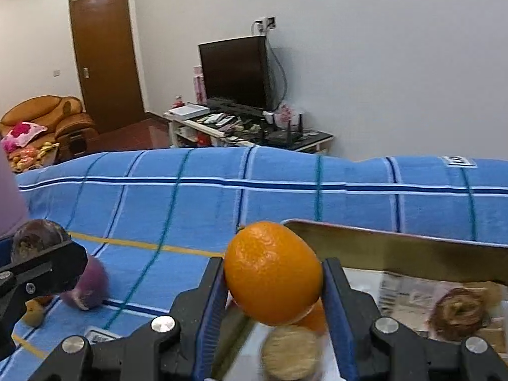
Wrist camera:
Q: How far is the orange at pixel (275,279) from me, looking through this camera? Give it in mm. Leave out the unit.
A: 100
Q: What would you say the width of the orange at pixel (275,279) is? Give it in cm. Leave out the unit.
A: 3.9
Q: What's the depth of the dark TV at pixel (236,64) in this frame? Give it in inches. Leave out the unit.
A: 71.2
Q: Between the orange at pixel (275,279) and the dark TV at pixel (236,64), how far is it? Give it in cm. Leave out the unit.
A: 189.8
